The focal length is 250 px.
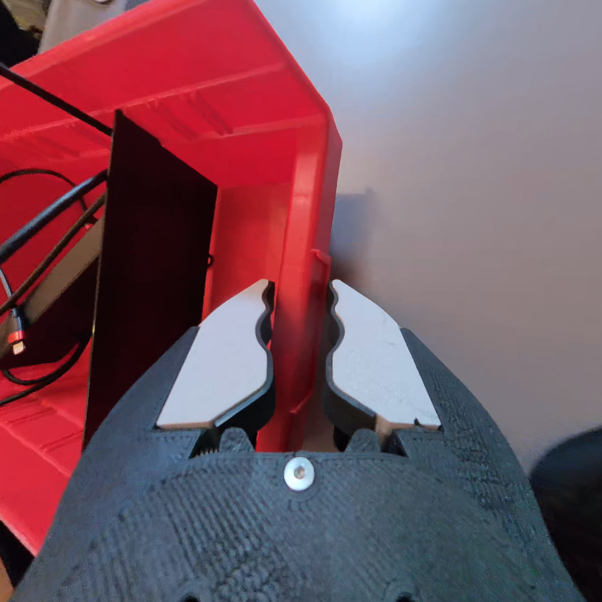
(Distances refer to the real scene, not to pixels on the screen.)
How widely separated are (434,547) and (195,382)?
0.063 meters

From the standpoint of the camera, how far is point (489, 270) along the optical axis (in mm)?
132

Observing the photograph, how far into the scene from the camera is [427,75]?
144mm

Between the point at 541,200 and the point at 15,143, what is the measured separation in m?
0.339

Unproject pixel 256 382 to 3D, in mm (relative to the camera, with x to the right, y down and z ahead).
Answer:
(-13, 24, 73)

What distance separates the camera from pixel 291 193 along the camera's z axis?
118mm

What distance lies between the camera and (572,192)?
0.119m

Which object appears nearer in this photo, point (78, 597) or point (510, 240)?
point (78, 597)

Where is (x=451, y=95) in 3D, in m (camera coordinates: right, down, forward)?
(0.083, -0.113, 0.139)

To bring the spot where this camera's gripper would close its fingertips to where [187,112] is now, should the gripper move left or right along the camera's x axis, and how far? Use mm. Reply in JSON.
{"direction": "left", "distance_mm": 54}

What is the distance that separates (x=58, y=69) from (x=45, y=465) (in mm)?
207

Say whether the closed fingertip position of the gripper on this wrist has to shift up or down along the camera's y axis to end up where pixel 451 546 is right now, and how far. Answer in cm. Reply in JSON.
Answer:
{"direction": "down", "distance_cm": 4.9}

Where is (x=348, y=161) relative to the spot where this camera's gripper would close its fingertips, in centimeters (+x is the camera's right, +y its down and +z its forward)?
(3.1, -8.0, 1.8)

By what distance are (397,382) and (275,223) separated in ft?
0.425

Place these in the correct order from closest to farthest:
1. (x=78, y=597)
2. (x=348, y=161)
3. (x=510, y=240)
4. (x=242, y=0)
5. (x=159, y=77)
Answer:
(x=78, y=597), (x=242, y=0), (x=159, y=77), (x=510, y=240), (x=348, y=161)

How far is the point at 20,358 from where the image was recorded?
18.9 cm

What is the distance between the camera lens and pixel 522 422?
0.125 m

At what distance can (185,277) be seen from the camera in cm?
16.9

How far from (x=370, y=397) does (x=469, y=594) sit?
0.120ft

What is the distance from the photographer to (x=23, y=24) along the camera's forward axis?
166.6cm

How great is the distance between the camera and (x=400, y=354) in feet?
0.272

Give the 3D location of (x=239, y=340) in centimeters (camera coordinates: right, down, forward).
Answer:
(-2.1, 1.4, 8.7)

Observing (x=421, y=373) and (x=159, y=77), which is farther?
(x=159, y=77)

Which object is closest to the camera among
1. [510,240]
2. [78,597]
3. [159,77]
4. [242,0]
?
[78,597]

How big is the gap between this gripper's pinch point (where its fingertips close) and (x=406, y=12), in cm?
17.2

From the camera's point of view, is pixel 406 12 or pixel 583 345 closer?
pixel 583 345

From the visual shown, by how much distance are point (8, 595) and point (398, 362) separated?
487mm
